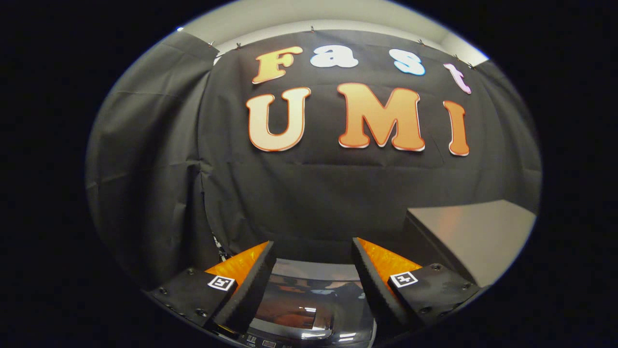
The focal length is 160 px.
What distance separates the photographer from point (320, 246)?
0.703 meters

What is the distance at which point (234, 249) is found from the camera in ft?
2.468

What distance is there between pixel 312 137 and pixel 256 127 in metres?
0.278

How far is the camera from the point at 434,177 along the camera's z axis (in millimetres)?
540

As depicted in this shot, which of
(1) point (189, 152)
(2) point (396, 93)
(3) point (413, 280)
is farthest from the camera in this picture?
(1) point (189, 152)

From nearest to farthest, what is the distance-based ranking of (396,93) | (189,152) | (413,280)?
(413,280) < (396,93) < (189,152)

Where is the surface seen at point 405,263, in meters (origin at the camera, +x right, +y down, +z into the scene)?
(0.067, 0.069, 0.085)

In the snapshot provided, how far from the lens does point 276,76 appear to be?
0.603 meters

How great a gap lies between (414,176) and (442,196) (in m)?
0.200

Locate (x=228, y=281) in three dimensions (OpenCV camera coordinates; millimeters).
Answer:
(-50, 67, 63)

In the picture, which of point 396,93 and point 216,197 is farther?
point 216,197

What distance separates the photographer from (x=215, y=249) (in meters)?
0.709

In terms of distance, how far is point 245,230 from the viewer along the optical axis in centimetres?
79.1

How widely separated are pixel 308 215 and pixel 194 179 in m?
0.611

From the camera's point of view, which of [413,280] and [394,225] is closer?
[413,280]

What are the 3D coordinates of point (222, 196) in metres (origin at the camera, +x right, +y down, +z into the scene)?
(-0.487, 0.098, 0.744)

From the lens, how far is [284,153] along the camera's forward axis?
0.663 meters

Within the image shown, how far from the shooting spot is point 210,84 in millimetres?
619

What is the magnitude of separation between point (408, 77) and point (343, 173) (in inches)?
25.29

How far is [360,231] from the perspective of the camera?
2.127 feet

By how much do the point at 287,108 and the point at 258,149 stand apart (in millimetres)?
253

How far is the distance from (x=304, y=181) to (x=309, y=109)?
13.80 inches
